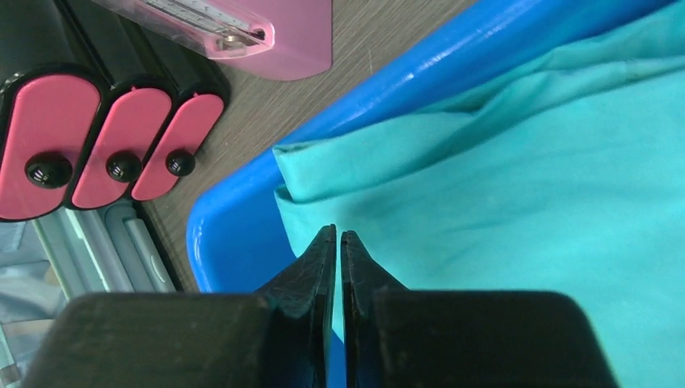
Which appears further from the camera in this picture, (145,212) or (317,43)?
(145,212)

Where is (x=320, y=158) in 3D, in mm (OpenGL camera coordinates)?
(-11, 16, -157)

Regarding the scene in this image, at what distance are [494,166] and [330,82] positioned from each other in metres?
0.193

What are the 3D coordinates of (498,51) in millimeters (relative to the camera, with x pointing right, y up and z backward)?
(62, 57, -139)

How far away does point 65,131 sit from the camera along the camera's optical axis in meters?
0.277

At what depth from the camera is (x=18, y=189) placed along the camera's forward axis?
299mm

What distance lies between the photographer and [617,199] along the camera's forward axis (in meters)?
0.147

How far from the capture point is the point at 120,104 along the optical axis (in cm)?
28.6

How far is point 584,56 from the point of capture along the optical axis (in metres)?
0.149

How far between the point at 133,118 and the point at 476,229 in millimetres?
297

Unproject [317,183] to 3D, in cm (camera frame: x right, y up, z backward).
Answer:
(-1.3, 0.6, -16.2)

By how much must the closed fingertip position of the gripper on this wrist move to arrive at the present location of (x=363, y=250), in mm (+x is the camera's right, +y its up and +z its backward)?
(9, -1, 38)

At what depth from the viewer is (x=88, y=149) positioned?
0.309m

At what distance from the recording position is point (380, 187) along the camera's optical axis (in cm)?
16.2

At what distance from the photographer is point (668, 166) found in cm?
14.0

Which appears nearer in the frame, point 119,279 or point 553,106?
point 553,106

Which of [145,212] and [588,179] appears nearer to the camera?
[588,179]

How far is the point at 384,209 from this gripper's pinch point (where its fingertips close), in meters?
0.029

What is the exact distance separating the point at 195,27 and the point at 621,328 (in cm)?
31.5

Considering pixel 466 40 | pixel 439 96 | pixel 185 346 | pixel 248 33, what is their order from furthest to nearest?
pixel 248 33 → pixel 439 96 → pixel 466 40 → pixel 185 346

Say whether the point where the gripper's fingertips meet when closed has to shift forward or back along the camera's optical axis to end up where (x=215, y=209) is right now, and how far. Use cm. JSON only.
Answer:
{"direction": "forward", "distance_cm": 7.4}

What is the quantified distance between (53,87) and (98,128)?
56 millimetres

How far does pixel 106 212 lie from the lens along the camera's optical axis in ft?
1.479

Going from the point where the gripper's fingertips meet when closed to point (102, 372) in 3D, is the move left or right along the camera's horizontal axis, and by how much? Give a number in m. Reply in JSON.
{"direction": "left", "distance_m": 0.018}

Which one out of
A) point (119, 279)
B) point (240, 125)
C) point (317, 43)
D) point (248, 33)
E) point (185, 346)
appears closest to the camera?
point (185, 346)

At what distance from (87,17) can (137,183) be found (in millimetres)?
174

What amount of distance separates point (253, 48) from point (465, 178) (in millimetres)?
193
